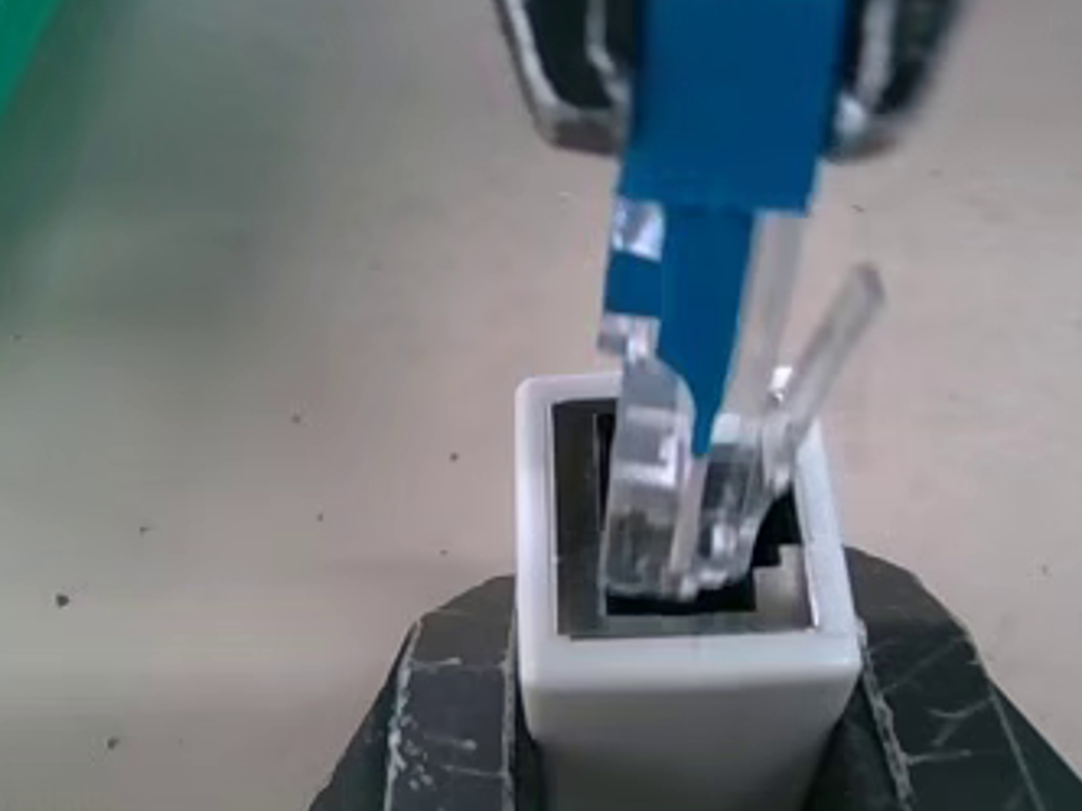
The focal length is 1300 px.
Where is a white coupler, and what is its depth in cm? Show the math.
Location: (682, 692)
Edges: (519, 633), (862, 633)
Apparent span = 862 - 519 = 343 px
Physical span ≈ 1.9 cm
Depth = focal length * physical span / apparent span = 1300 * 1.9 / 343 = 7.2 cm
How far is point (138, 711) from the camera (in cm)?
9.6
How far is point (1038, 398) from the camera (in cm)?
10.9
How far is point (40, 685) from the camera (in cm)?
9.8
